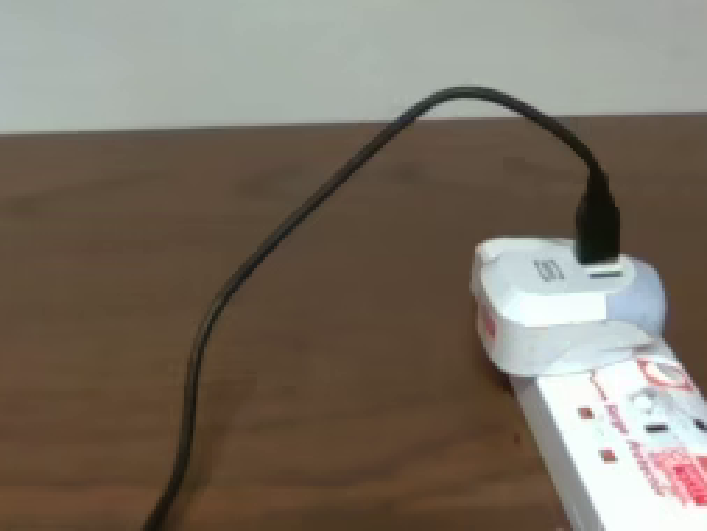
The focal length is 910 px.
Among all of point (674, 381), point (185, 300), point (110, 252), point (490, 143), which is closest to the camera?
point (674, 381)

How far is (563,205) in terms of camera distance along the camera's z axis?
1.740 ft

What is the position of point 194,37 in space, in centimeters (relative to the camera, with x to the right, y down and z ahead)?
(-10.3, -14.8, 58.4)

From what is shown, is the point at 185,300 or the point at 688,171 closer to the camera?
the point at 185,300

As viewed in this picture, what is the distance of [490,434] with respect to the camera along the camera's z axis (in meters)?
0.363

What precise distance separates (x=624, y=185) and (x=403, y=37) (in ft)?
0.569

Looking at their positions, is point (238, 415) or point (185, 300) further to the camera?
point (185, 300)

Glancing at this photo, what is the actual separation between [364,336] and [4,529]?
174mm

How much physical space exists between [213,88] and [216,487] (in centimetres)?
33.7

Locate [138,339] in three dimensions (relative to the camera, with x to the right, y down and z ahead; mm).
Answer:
(-98, 34, 413)

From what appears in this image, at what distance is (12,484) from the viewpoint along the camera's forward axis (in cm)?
33.6

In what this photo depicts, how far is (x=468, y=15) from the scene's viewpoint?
598mm

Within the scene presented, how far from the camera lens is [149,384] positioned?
388 millimetres

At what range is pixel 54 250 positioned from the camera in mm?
481

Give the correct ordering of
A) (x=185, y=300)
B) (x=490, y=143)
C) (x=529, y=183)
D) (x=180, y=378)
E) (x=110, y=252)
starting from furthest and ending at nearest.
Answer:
(x=490, y=143) > (x=529, y=183) > (x=110, y=252) > (x=185, y=300) > (x=180, y=378)

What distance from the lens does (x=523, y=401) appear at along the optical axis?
1.198ft

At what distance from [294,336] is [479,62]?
284mm

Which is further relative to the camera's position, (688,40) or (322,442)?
(688,40)

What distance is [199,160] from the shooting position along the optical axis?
578mm

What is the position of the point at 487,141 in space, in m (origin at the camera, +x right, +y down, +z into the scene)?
(0.089, -0.083, 0.608)

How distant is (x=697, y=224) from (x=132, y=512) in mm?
350

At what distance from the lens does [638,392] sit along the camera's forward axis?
34.5cm

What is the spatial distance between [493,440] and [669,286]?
0.155 metres
